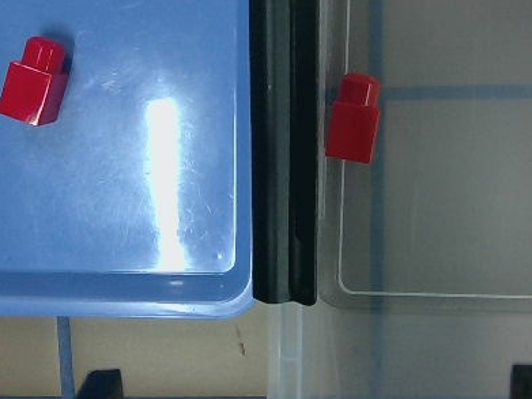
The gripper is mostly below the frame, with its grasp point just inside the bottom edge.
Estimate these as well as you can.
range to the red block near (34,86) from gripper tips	33 centimetres.
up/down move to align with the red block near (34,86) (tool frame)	7 centimetres up.
